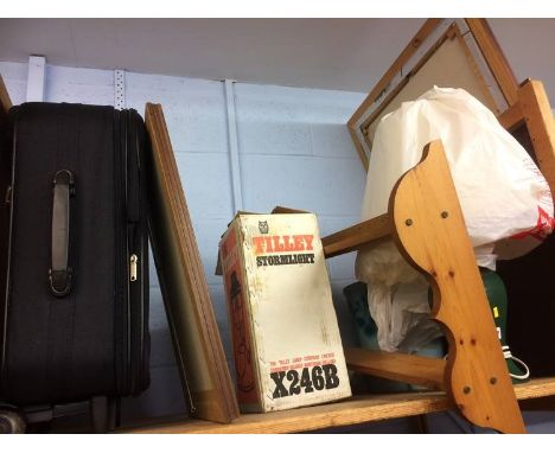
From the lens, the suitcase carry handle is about 39.6 inches away.
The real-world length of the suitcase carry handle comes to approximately 8.1 inches.
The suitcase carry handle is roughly 1.1 inches across.
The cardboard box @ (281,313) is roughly 7.2 inches across.
